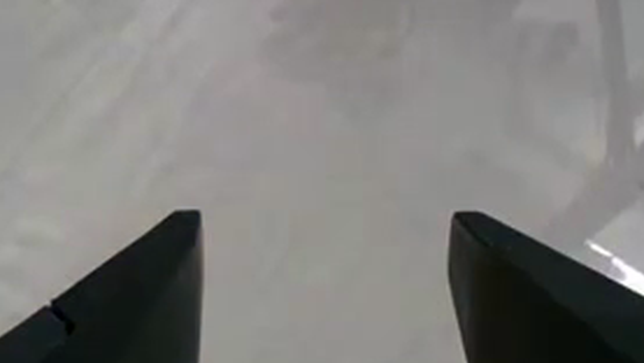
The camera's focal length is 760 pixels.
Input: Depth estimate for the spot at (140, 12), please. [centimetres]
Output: about 27.8 centimetres
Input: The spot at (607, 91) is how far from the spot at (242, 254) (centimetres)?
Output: about 28.4 centimetres
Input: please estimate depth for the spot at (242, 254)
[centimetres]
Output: about 23.1 centimetres
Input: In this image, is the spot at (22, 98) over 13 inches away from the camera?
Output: no
